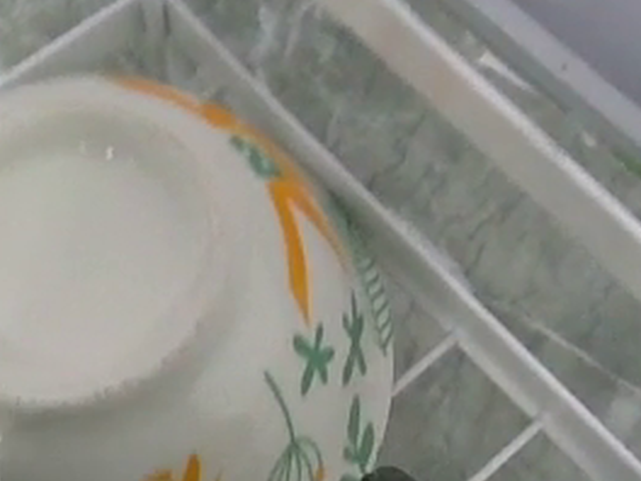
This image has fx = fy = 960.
The spot at x=387, y=6 is how far from the camera?
A: 7.4 centimetres
B: 16.0 centimetres
B: 16.0 centimetres
Which is farther out, the spot at x=387, y=149 or the spot at x=61, y=88?
A: the spot at x=387, y=149
B: the spot at x=61, y=88
A: the spot at x=387, y=149
quick q: the spot at x=457, y=207 farther from cam than the spot at x=20, y=197?
A: Yes
B: No
A: Yes
What's the distance from my viewpoint to the spot at x=18, y=190?
A: 29.0 centimetres
B: 55.5 centimetres
C: 105.9 centimetres
D: 15.2 centimetres
D: 15.2 centimetres
40 centimetres — is the spot at x=430, y=129 closer than that to the camera?
A: Yes
B: No
A: Yes
